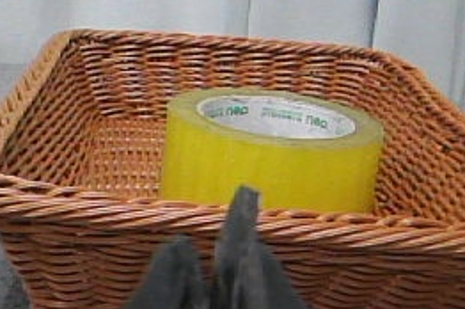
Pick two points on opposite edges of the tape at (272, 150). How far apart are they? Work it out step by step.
Actual size ≈ 10.5 cm
Opposite edges: (165, 141), (379, 158)
Apparent size = √((379 - 165)² + (158 - 141)²) = 215 px
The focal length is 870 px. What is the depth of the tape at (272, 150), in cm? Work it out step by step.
Distance from the camera = focal length × actual size / apparent size = 870 × 10.5 / 215 = 42.5 cm
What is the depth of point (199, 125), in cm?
40.9
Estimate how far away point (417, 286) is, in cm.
32.2
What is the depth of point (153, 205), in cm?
30.2
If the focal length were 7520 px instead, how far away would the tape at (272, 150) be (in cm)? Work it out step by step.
Distance from the camera = focal length × actual size / apparent size = 7520 × 10.5 / 215 = 367.3 cm
